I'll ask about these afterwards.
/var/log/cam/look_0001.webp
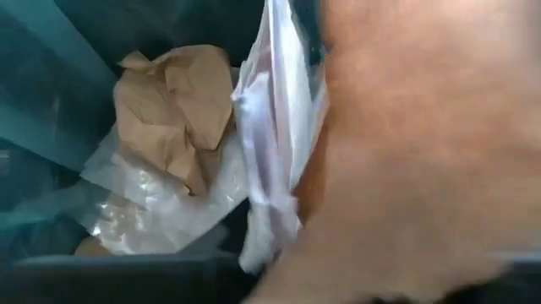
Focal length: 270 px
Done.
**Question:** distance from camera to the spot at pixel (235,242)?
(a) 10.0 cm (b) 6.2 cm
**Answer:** (b) 6.2 cm

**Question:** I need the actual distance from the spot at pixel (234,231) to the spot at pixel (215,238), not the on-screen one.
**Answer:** 0.5 cm

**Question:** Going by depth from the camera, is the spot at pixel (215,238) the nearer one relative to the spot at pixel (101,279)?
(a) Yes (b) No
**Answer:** (b) No

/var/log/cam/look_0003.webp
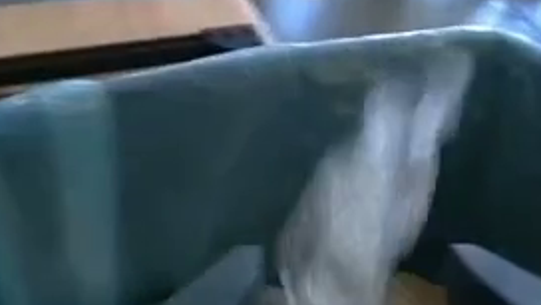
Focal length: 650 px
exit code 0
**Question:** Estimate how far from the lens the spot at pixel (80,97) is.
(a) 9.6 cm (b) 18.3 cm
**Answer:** (b) 18.3 cm

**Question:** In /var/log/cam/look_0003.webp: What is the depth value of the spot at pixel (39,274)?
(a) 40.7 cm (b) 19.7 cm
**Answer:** (b) 19.7 cm

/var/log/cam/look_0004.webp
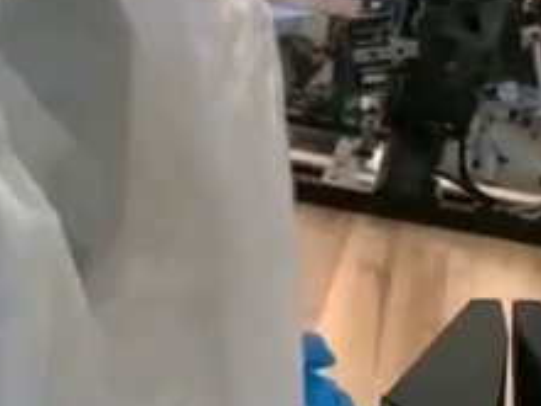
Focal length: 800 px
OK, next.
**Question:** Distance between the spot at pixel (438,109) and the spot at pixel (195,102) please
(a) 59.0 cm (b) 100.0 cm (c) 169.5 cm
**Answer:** (a) 59.0 cm

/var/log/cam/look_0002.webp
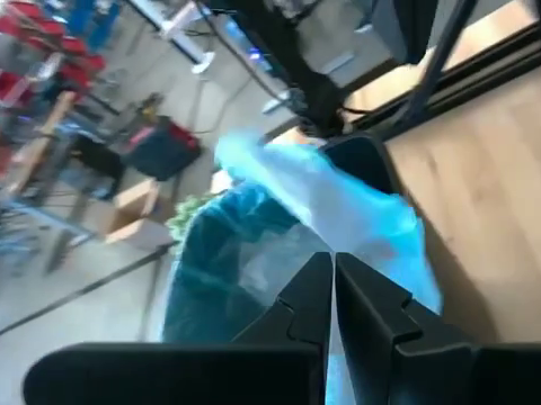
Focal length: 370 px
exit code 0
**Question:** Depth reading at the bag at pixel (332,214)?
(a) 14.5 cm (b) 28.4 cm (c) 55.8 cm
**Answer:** (a) 14.5 cm

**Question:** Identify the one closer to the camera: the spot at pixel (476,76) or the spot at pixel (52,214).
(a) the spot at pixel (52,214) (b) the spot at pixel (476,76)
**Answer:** (b) the spot at pixel (476,76)

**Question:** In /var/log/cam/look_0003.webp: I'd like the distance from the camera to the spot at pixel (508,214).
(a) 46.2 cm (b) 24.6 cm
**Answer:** (b) 24.6 cm

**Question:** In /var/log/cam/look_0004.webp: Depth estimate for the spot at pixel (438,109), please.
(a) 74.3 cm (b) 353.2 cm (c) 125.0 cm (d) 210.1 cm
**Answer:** (a) 74.3 cm

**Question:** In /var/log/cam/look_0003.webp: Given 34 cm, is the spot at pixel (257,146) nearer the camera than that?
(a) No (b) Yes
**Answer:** (b) Yes

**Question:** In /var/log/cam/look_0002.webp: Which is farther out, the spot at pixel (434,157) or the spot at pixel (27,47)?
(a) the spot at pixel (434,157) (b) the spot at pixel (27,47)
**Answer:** (b) the spot at pixel (27,47)

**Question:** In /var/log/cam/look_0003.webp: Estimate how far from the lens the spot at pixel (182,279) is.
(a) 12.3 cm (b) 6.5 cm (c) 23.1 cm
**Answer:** (c) 23.1 cm

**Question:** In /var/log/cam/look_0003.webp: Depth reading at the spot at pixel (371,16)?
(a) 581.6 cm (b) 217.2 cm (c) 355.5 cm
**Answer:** (b) 217.2 cm

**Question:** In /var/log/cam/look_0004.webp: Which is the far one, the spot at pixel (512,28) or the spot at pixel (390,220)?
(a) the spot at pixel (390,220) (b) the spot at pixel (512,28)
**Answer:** (a) the spot at pixel (390,220)

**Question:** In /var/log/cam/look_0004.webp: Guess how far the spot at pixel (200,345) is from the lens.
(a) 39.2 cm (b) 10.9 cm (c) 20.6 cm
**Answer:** (c) 20.6 cm

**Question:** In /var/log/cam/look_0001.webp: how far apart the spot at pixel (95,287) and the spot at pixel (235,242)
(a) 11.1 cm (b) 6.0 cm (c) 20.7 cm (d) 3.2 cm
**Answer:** (d) 3.2 cm

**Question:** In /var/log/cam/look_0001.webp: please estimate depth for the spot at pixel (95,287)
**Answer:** 3.3 cm

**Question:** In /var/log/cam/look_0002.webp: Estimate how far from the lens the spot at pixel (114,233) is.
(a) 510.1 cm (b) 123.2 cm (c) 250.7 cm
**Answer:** (c) 250.7 cm

